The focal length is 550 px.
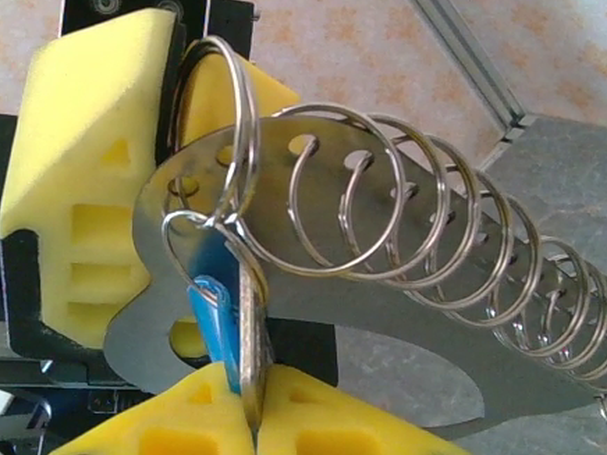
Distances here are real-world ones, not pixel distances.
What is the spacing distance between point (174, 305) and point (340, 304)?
29mm

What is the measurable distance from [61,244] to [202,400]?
32mm

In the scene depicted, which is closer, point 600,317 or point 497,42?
point 600,317

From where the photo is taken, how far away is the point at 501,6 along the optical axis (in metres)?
0.683

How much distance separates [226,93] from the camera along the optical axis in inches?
2.81

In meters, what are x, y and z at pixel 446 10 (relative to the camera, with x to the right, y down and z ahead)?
(0.202, -0.308, 0.767)

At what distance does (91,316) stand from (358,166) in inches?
2.19

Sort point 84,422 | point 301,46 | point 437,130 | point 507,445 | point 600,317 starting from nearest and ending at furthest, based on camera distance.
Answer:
1. point 600,317
2. point 84,422
3. point 507,445
4. point 301,46
5. point 437,130

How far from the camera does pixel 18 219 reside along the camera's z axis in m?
0.077

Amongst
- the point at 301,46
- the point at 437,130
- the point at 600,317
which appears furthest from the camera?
the point at 437,130

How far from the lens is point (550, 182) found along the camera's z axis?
695 millimetres

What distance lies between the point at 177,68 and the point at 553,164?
2.383 ft

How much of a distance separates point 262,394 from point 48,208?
0.135 ft

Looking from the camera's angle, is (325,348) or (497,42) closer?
(325,348)

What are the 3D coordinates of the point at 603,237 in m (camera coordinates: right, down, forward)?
(0.311, 0.009, 0.591)

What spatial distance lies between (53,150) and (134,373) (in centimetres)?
5.7

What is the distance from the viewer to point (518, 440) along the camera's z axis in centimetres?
50.9

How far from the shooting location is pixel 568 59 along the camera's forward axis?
0.666 meters

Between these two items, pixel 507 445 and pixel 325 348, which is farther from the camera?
pixel 507 445

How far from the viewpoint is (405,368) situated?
2.137 feet

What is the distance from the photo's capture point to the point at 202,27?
0.161 meters

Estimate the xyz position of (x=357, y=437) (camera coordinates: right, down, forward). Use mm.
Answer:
(7, 27, 74)

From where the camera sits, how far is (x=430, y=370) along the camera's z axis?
62.4cm
